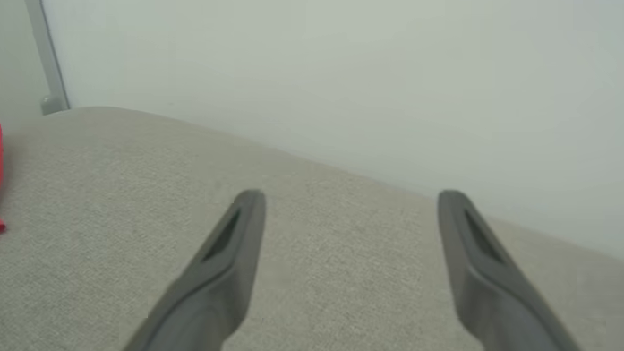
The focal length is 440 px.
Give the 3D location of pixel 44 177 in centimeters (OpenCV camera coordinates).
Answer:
(-26.9, 0.2, 45.7)

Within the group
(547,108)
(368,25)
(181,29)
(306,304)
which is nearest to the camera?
(306,304)

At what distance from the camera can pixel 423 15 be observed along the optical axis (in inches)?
20.76

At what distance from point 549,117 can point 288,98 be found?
37.3 cm

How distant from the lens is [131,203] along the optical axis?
16.38 inches

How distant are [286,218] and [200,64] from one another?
45.4cm

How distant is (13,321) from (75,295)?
3.8 cm

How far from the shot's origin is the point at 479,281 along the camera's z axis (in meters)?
0.08

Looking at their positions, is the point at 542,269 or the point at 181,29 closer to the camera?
the point at 542,269

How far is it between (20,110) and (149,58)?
355 millimetres

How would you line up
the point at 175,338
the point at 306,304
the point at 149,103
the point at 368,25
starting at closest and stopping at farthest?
the point at 175,338, the point at 306,304, the point at 368,25, the point at 149,103

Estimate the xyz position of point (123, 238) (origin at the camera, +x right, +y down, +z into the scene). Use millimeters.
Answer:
(-154, 52, 370)

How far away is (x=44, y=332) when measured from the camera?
0.29 meters

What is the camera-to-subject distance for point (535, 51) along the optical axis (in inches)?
18.73

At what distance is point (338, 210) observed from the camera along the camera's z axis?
41.7 cm

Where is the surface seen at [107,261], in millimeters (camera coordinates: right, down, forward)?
(-156, 66, 347)

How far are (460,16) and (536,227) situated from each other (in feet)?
0.95

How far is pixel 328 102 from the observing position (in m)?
0.65

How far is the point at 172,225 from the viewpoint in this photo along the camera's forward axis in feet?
1.27

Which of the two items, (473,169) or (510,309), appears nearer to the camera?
(510,309)

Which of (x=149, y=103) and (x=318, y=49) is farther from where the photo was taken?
(x=149, y=103)

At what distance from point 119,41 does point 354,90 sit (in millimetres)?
494

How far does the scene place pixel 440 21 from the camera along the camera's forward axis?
51.9cm
